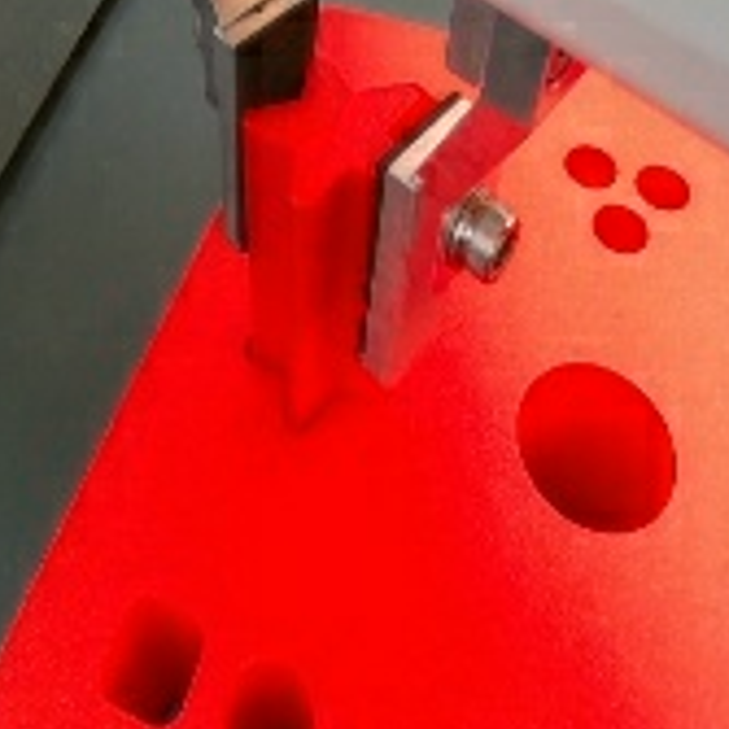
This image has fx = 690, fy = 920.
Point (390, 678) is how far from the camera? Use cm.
13.2 cm.
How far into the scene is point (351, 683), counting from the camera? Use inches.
5.1 in.
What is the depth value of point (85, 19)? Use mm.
318 mm.
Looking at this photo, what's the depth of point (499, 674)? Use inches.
5.3 in.
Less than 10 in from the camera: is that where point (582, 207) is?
Yes.
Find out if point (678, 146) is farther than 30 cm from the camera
No.
